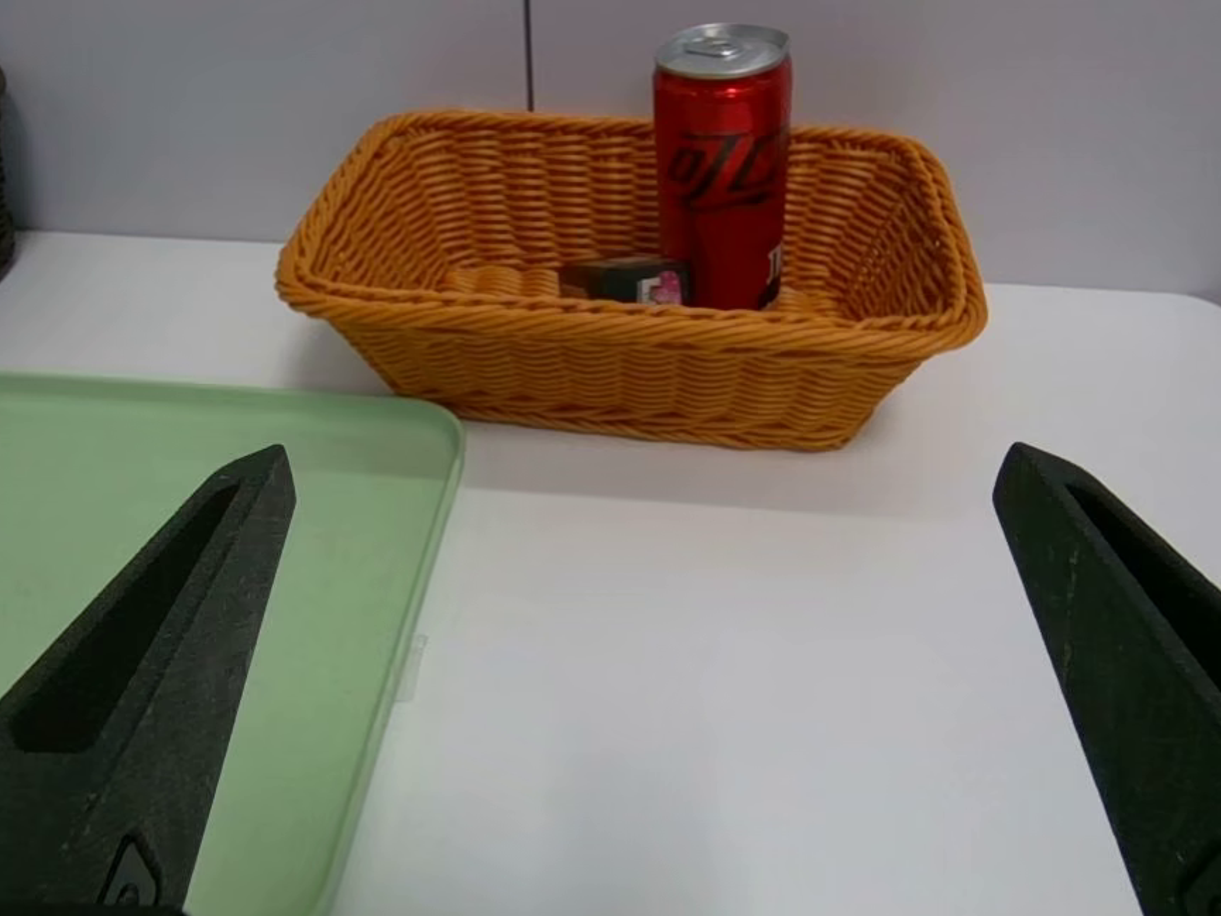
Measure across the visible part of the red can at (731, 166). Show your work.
True size ≈ 5.2 cm
Opposite edges: (658, 166), (785, 166)
Size in the image = 785 − 658 = 127 px
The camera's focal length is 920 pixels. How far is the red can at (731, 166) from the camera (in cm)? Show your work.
Depth = focal length × true size ÷ size in the image = 920 × 5.2 ÷ 127 = 37.7 cm
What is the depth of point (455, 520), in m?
0.40
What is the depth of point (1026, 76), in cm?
45.7
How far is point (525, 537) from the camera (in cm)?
39.4
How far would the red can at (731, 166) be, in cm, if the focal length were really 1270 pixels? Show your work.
Depth = focal length × true size ÷ size in the image = 1270 × 5.2 ÷ 127 = 52.0 cm
